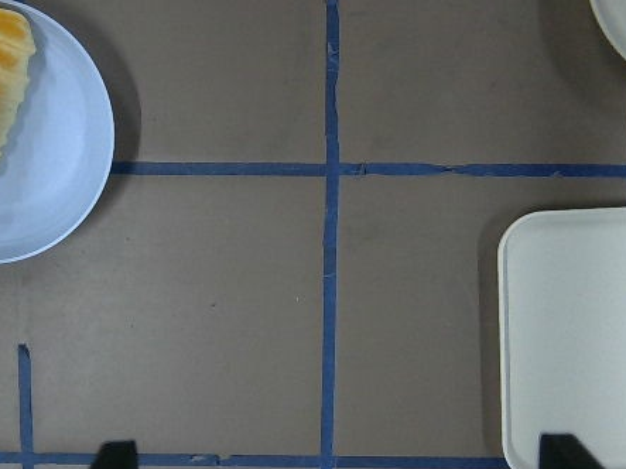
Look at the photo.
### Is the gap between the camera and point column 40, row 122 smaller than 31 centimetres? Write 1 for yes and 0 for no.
0

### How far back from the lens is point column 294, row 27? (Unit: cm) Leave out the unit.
50.4

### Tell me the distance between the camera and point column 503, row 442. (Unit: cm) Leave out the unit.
54.3

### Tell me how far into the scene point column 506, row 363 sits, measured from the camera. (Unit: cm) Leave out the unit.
53.8

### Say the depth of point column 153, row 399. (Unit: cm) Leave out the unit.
53.7

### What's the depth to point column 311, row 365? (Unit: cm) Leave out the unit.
53.7

